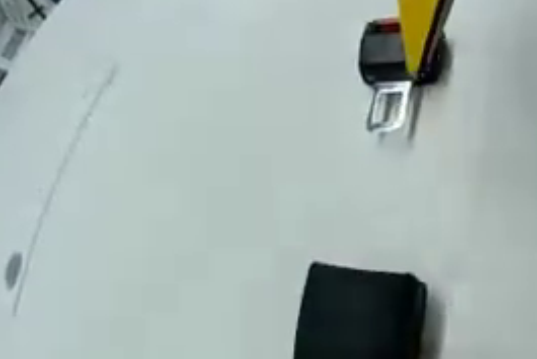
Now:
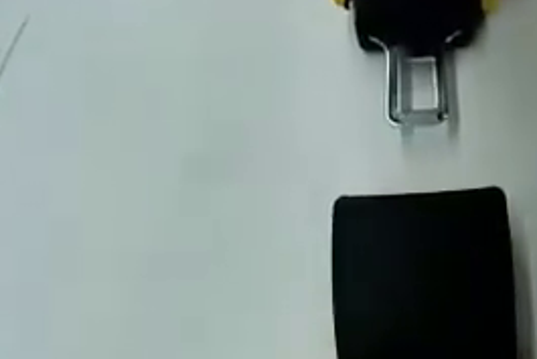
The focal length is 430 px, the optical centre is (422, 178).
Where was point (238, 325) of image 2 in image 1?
[256, 324]
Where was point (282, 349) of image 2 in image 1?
[282, 344]
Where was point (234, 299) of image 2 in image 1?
[256, 306]
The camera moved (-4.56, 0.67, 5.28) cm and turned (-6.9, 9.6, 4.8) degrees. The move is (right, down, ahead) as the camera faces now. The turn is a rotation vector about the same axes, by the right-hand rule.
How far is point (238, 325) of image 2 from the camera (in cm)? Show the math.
Same point in image 1: (256, 324)
Lens distortion: too large to triangulate
Depth ≈ 13.3 cm
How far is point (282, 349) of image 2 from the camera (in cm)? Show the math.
Same point in image 1: (282, 344)
Lens distortion: too large to triangulate
Depth ≈ 12.9 cm
